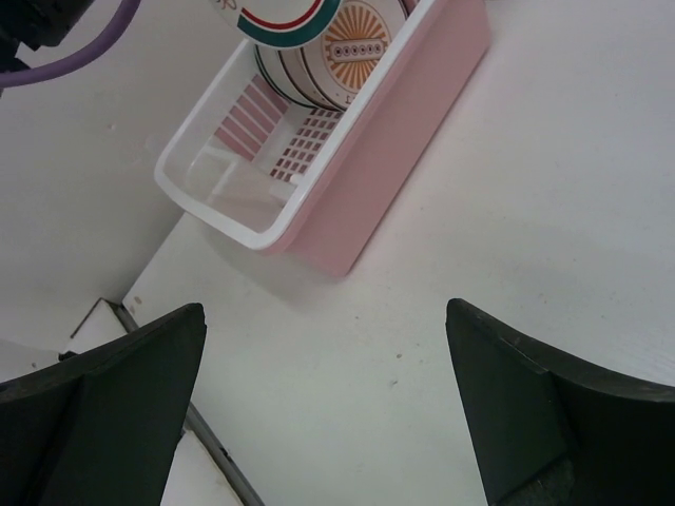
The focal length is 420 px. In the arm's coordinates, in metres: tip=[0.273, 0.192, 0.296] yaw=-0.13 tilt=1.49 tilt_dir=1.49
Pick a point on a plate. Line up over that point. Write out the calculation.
Plate: pixel (277, 23)
Going straight down, the gripper lands at: (500, 438)
Offset right in the picture ≈ -0.087 m
Offset up in the picture ≈ 0.361 m
Picture right, in the arm's axes = (cos(yaw), sin(yaw)) = (cos(-0.13), sin(-0.13)) = (0.992, -0.130)
Picture up, in the arm's axes = (-sin(yaw), cos(yaw)) = (0.130, 0.992)
Move = offset right × picture right + offset up × picture up = -0.087 × (0.992, -0.130) + 0.361 × (0.130, 0.992) = (-0.039, 0.369) m
New position = tip + move = (0.273, 0.192) + (-0.039, 0.369) = (0.234, 0.561) m
Length of the move = √((-0.039)² + 0.369²) = 0.371 m
Lined up to begin with (within 0.02 m)? 0.371 ≥ 0.02, so no
